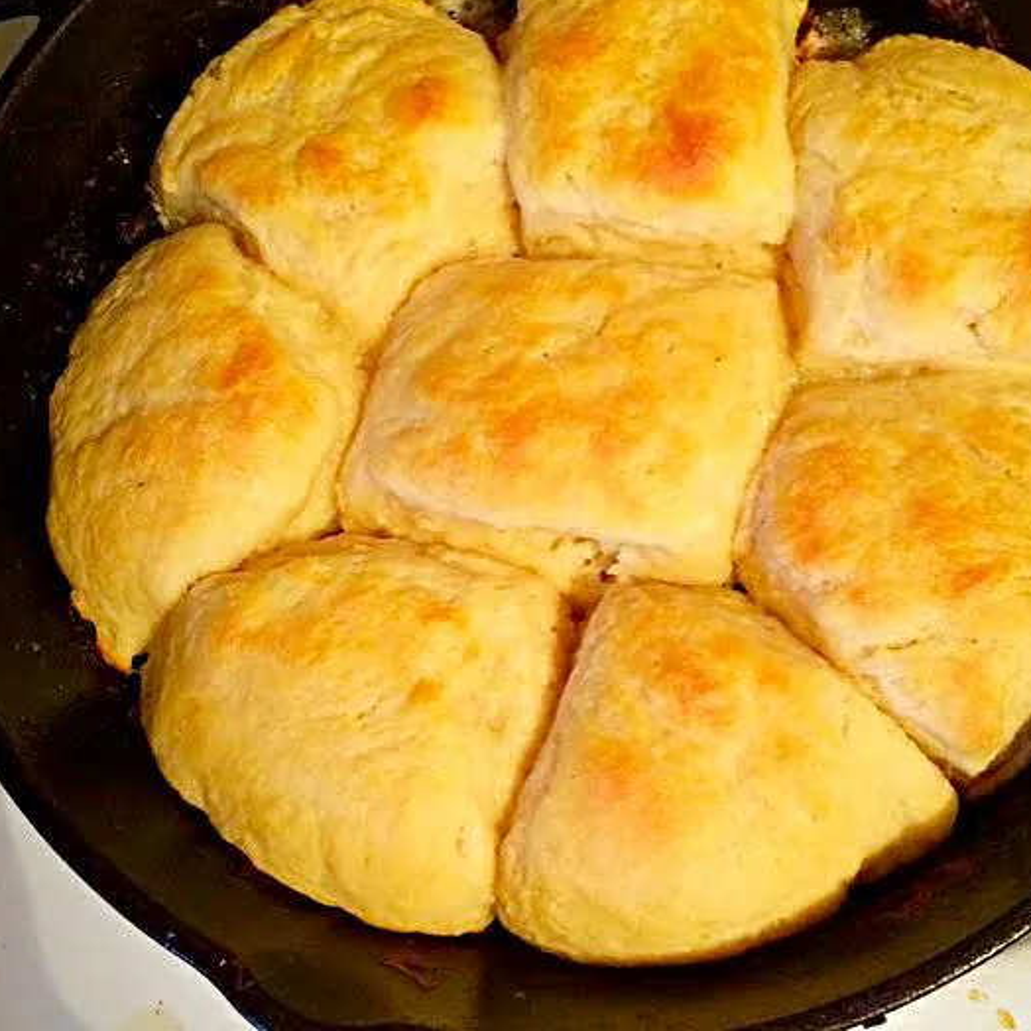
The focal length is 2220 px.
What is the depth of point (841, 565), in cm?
43.8
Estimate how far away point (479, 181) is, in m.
0.48
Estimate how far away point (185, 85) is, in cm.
51.7
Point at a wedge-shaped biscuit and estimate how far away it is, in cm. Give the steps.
Position in the image: (707, 789)
Endpoints: (502, 852), (896, 727)
Size in the image = sqrt((896 - 502)^2 + (852 - 727)^2) = 413 px
True size ≈ 8.0 cm
Distance = focal length * true size / size in the image = 2220 * 8.0 / 413 = 43.0 cm
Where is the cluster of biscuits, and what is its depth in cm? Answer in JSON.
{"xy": [601, 451], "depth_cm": 44.2}
